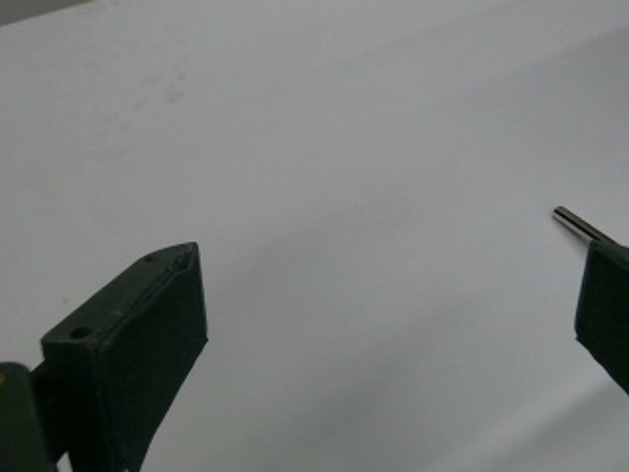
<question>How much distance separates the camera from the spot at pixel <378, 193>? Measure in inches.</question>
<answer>The spot at pixel <378, 193> sits about 8.1 in away.</answer>
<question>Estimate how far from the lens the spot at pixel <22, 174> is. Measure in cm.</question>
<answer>Approximately 25.3 cm.</answer>
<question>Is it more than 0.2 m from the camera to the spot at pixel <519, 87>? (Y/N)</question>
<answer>Y</answer>
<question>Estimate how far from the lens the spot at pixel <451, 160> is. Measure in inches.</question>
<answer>Looks like 8.3 in.</answer>
